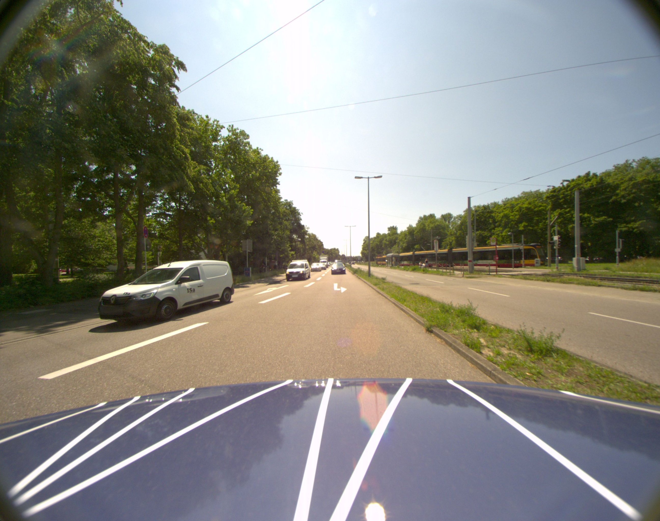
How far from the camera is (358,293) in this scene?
1178 centimetres

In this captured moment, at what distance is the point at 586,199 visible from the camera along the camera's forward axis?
39.7m

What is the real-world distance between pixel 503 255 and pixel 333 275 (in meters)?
28.5

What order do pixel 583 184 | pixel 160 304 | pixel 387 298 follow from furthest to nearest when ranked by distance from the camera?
pixel 583 184 → pixel 387 298 → pixel 160 304

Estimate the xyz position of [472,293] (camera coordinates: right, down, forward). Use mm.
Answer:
(6701, 1465, 10977)

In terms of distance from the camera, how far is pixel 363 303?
9.02 meters

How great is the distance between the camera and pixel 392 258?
4760 cm

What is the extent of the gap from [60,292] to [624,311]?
70.4 ft

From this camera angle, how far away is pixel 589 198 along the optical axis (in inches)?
1576

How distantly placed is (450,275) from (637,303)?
45.4 ft

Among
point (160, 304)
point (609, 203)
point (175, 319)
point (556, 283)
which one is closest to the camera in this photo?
point (160, 304)

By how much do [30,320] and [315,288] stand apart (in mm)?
11184

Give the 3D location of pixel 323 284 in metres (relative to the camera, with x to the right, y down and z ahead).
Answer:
(-0.60, 1.56, 17.22)

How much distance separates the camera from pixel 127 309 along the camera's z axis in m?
5.96

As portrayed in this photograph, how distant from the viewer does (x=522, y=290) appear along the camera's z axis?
39.5 ft

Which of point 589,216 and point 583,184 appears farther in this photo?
point 583,184

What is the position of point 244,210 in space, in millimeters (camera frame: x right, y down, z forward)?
(-7046, -4291, 18875)

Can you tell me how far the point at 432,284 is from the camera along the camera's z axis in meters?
15.6

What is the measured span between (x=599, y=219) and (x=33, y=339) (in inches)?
2375

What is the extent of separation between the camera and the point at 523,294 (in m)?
10.8

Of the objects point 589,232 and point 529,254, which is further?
point 589,232

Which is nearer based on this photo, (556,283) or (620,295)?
(620,295)

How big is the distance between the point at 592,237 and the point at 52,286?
62.8 meters
